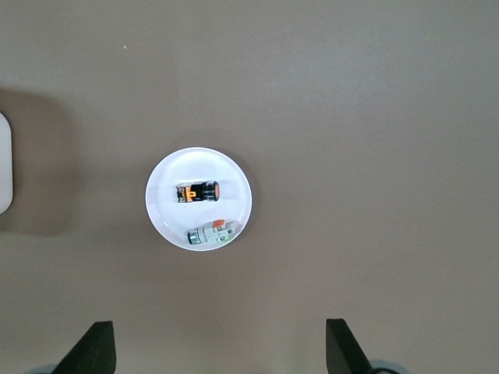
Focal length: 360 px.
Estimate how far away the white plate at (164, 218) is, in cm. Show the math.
Physical span ≈ 18.6 cm
Edges: (145, 199), (252, 199)
Apparent span = 252 - 145 = 107 px
Depth = focal length * physical span / apparent span = 360 * 18.6 / 107 = 62.6 cm
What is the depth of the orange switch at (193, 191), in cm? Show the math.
Physical span ≈ 7.5 cm
Edges: (176, 193), (219, 190)
Apparent span = sqrt((219 - 176)^2 + (193 - 190)^2) = 43 px
Depth = focal length * physical span / apparent span = 360 * 7.5 / 43 = 62.8 cm
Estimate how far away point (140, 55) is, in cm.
59.0
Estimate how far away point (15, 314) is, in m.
0.71
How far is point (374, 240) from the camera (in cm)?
64.5
